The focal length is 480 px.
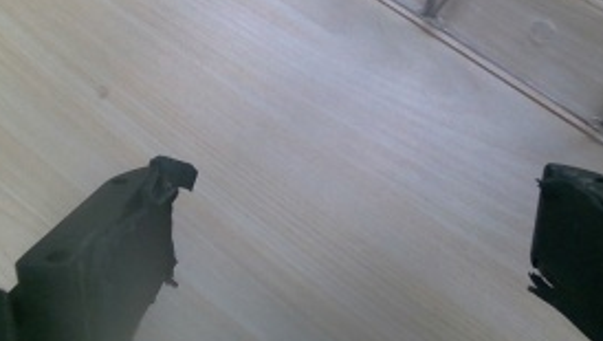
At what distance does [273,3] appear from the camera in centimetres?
21.4

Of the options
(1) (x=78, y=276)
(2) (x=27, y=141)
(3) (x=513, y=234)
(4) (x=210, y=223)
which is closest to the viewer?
(1) (x=78, y=276)

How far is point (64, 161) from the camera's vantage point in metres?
0.225

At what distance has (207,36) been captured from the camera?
0.219 meters

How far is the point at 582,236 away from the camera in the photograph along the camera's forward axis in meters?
0.082

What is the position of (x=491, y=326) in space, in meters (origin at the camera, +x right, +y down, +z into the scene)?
(0.071, 0.058, 0.178)

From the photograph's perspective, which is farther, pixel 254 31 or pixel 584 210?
pixel 254 31

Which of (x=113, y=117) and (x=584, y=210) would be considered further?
(x=113, y=117)

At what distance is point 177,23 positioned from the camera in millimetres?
223

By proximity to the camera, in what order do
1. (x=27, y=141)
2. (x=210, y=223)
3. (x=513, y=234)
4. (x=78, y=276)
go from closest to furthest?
(x=78, y=276)
(x=513, y=234)
(x=210, y=223)
(x=27, y=141)

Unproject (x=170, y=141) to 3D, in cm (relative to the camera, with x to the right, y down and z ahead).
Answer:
(-5.9, -1.3, 21.5)

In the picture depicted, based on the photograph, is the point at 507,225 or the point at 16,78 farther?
the point at 16,78

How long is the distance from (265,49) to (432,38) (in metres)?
0.072

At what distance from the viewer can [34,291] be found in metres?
0.064

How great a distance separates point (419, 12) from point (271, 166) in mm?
90

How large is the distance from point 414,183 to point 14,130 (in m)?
0.191

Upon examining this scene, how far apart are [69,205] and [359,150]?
5.32 inches

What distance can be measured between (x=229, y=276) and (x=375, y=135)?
0.276 feet

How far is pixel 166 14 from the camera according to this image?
0.225 m

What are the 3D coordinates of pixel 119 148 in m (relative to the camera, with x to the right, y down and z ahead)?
(-0.083, -0.010, 0.220)

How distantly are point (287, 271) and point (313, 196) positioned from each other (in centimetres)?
3.2

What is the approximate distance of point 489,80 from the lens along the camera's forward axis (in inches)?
7.49

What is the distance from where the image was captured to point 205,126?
21.3 centimetres
